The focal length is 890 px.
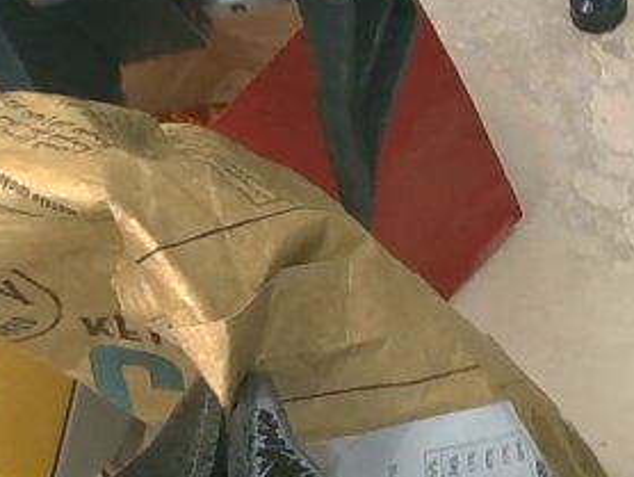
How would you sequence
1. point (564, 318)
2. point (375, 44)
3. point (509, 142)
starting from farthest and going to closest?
point (509, 142), point (564, 318), point (375, 44)

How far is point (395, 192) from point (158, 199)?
371mm

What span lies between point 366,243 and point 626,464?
41.7cm

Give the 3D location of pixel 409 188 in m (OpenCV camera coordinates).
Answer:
(0.052, -0.028, 0.505)

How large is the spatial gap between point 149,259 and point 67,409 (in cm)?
46.3

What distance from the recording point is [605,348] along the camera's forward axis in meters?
0.561

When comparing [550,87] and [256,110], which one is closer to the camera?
[256,110]

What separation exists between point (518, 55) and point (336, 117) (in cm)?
46.5

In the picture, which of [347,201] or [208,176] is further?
[347,201]

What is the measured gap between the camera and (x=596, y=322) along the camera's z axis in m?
0.570

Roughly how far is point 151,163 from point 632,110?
56.1cm

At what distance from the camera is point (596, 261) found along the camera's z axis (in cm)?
59.0

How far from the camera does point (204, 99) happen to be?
765 millimetres

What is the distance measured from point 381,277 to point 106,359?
55mm

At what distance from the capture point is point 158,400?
0.180m

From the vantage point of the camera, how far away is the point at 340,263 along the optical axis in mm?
160

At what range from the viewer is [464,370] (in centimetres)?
17.6

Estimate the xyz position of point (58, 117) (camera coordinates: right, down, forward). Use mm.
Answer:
(-42, -20, 143)

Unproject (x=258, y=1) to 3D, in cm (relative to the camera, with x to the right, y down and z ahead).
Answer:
(-2.0, -8.2, 30.7)

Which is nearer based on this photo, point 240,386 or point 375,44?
point 240,386

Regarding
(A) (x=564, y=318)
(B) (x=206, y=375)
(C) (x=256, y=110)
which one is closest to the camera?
(B) (x=206, y=375)

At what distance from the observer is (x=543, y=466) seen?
6.88 inches

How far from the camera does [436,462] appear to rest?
167 mm
